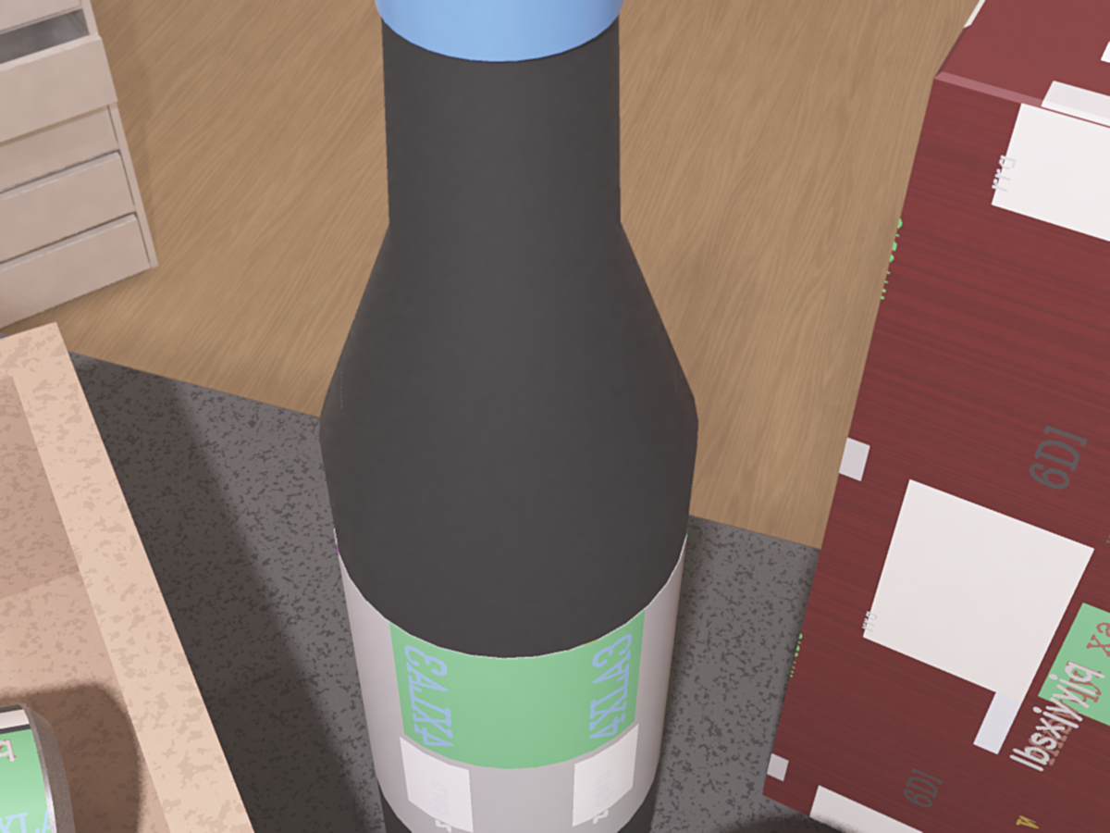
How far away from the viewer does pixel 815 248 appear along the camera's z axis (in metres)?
1.876

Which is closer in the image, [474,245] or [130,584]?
[474,245]

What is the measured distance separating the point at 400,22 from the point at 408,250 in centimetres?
3.5

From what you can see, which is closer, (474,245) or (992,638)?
(474,245)

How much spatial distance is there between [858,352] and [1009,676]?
1518 millimetres

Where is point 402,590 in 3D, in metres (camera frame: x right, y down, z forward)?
(-0.023, 0.026, 0.219)

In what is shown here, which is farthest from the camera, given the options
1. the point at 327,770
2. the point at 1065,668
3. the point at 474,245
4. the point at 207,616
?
the point at 207,616

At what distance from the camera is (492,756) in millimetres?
248

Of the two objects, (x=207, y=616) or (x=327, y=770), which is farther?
(x=207, y=616)

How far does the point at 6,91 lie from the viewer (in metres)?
1.503

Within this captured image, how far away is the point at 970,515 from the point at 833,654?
0.056m

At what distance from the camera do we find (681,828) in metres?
0.330

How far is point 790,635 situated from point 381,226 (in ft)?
5.218

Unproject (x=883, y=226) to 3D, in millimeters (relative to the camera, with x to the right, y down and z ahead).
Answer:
(436, -252, 1908)

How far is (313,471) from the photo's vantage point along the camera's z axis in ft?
1.314

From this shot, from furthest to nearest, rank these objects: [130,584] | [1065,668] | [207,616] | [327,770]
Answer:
[207,616] → [327,770] → [130,584] → [1065,668]

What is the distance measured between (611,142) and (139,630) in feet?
0.487

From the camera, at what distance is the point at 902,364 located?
225mm

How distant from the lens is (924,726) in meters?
0.286

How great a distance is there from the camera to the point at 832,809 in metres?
0.324

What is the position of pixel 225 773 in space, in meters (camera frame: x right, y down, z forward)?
(-0.059, 0.063, 0.255)

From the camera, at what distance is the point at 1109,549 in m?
0.230

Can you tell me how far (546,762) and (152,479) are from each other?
0.619 ft
